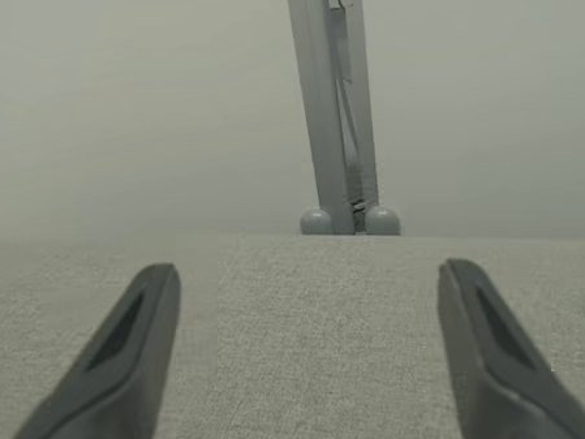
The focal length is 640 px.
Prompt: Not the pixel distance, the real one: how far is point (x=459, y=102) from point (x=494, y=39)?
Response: Approx. 0.071 meters.

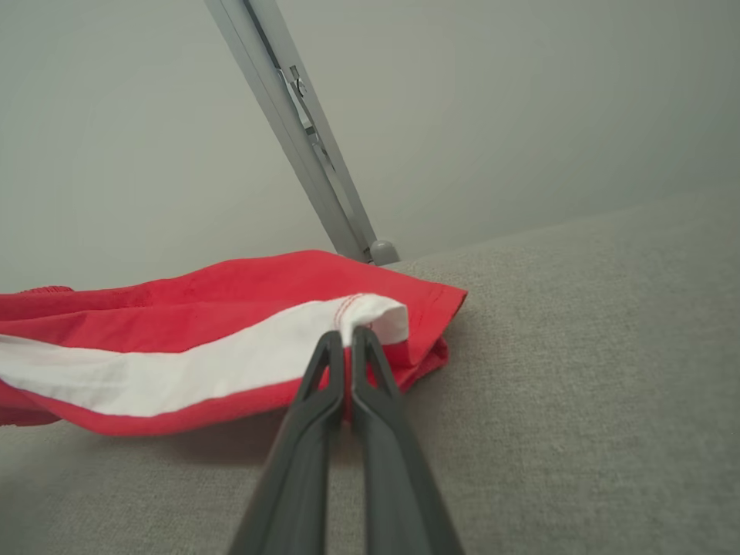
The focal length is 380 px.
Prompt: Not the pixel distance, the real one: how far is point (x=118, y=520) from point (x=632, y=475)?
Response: Approx. 0.245 meters.

